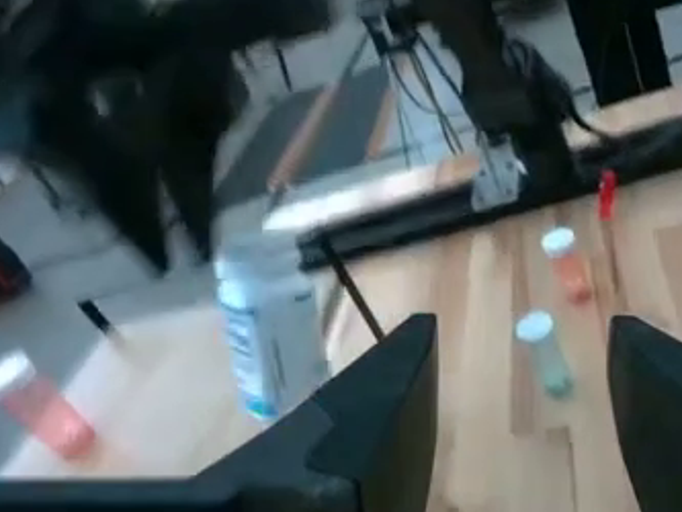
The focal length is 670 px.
Depth comparison between the spot at 492,31 and the spot at 642,89: which is farther?
Answer:
I think the spot at 642,89.
Camera-to-spot at 289,23 range?
Answer:
Close to 243 mm.
Could you work out the distance between the spot at 447,254 and the spot at 492,31?
Answer:
approx 233 mm
